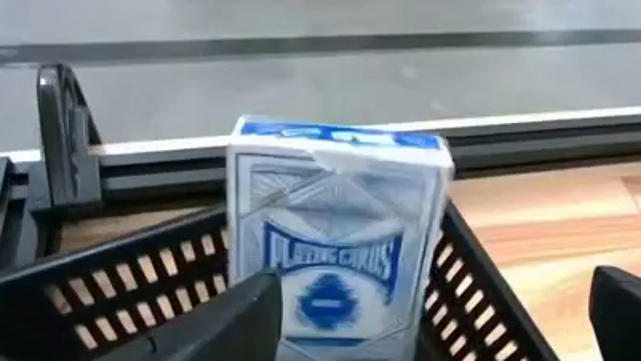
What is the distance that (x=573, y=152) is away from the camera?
26.8 centimetres

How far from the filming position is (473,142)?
10.37 inches

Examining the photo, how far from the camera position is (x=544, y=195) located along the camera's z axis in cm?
26.0

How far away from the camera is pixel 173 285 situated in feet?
0.64

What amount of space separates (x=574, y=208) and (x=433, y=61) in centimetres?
116.8

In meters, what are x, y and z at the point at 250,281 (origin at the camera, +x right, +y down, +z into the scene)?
(-0.013, 0.019, 0.100)

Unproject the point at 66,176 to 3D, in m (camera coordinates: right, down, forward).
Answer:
(-0.104, -0.001, 0.230)

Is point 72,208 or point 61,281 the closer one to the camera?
point 61,281

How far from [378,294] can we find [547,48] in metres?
1.46

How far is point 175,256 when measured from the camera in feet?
0.63

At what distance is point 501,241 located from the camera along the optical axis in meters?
0.24

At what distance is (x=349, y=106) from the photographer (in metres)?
1.25

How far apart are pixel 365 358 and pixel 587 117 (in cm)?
19.4

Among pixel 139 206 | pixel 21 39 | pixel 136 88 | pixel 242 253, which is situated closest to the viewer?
pixel 242 253

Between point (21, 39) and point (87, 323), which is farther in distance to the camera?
point (21, 39)

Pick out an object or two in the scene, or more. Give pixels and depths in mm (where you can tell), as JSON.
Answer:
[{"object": "blue card box", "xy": [338, 251], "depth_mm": 170}, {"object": "black slotted basket", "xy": [499, 337]}]

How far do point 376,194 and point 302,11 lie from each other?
1.46 metres

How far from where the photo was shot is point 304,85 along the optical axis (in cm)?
128.9
